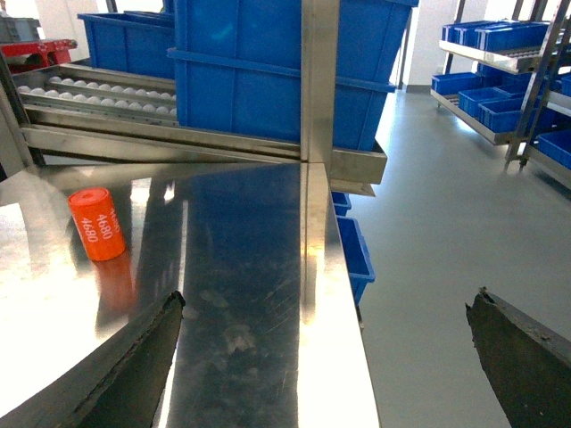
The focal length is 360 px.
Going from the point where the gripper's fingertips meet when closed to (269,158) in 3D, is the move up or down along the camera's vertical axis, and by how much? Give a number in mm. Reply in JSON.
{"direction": "up", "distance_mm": 160}

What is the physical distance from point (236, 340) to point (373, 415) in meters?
0.140

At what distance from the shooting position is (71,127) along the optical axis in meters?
0.765

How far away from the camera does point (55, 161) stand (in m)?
0.807

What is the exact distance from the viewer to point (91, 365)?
0.074 metres

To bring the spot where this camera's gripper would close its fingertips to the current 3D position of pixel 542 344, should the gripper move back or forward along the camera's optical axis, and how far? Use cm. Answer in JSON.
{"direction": "back", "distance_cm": 2.7}

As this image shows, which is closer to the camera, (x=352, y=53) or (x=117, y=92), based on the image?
(x=352, y=53)

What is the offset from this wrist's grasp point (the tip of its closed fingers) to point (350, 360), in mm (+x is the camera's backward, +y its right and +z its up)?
(-222, 44, -103)

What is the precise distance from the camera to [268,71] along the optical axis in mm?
734

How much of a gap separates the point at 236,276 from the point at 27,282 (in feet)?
0.808

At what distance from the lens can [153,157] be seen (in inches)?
30.19

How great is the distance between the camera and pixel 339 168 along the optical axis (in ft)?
2.650

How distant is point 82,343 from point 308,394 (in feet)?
0.724

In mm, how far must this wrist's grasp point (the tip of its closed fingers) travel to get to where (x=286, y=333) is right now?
266

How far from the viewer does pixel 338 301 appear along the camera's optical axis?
15.40 inches

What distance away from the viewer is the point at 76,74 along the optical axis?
1.113 metres

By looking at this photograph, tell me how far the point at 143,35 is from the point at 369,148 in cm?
82.8

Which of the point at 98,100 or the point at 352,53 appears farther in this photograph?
the point at 98,100

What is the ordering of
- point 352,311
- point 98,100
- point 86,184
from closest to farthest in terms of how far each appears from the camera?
1. point 352,311
2. point 86,184
3. point 98,100

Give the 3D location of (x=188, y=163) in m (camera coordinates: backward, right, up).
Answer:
(-0.757, -0.218, 0.123)

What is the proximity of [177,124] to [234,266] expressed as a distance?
20.41 inches

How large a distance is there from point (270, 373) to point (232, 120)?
24.23 inches

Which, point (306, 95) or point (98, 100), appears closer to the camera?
point (306, 95)

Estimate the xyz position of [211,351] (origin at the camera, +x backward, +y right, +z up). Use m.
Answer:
(-0.333, -0.074, -0.122)

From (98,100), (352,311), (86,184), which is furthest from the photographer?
(98,100)

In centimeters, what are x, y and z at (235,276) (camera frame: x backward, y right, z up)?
(-43.0, -6.8, -6.7)

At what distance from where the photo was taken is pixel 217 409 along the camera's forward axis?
28.3cm
